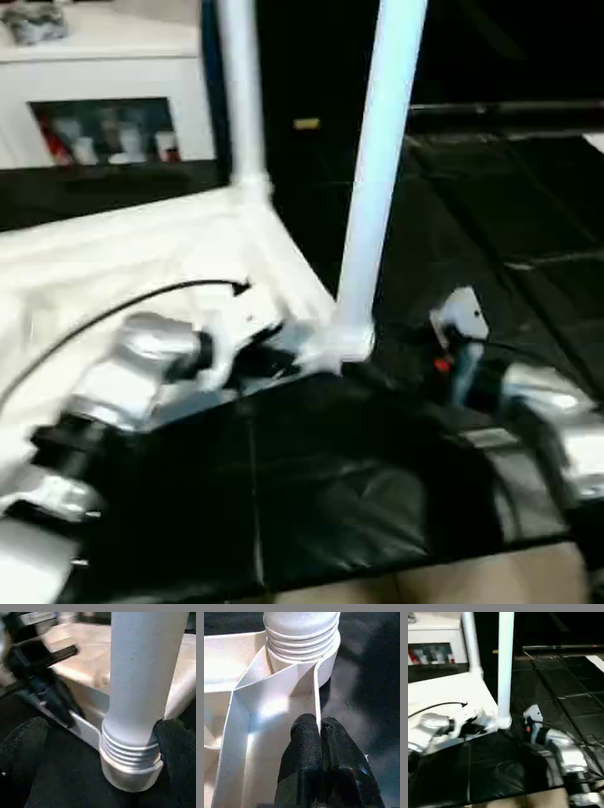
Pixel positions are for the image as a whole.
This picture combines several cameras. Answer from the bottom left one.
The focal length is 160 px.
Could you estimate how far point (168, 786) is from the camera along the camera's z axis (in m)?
0.177

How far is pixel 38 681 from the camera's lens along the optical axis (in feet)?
0.688

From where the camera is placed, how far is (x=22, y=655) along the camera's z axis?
0.634ft

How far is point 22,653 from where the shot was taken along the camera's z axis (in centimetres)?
19.3

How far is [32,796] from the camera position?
0.175m
